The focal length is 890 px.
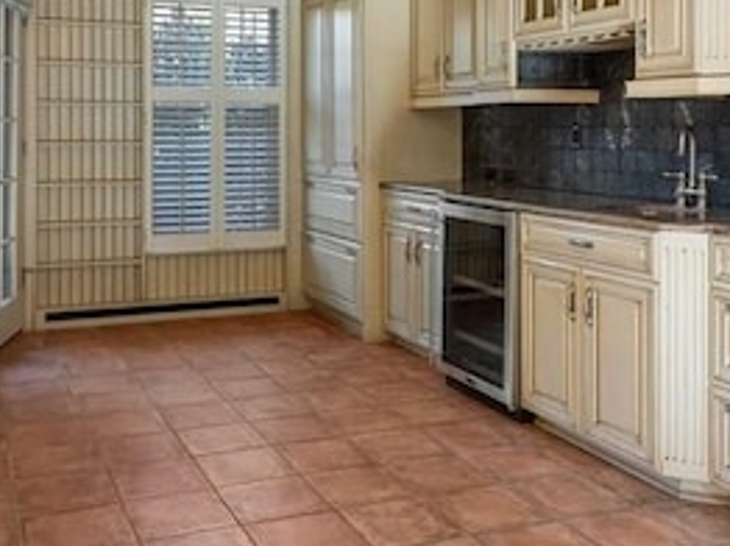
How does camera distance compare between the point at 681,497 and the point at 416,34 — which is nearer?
the point at 681,497

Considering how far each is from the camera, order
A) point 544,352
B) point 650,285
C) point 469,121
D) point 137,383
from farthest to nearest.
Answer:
point 469,121 → point 137,383 → point 544,352 → point 650,285

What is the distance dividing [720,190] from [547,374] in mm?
1013

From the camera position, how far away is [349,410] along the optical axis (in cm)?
404

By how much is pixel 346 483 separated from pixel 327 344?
2.02 meters

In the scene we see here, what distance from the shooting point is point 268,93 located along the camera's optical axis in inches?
231

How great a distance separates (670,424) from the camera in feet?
10.3

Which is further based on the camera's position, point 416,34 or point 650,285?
point 416,34

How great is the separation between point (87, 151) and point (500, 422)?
3103 mm

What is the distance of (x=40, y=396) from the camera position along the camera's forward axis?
4165 millimetres

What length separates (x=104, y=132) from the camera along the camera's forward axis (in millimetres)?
5473

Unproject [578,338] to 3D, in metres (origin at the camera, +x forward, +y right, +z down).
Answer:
(3.53, 0.81, 0.24)

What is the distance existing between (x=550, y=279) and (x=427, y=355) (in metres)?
1.36

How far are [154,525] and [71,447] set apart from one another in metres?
0.83

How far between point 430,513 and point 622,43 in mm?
2085

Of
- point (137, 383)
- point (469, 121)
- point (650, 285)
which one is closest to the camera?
point (650, 285)

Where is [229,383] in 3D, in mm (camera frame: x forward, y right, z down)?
(4425, -673, 524)

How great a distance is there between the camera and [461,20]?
15.3 feet

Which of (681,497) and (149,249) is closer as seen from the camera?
(681,497)

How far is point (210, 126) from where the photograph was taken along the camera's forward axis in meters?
5.72

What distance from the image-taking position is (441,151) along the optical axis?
17.8 ft

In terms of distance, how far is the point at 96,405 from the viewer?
4055 mm

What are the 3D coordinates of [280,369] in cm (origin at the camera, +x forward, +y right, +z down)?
(469, -45, 48)
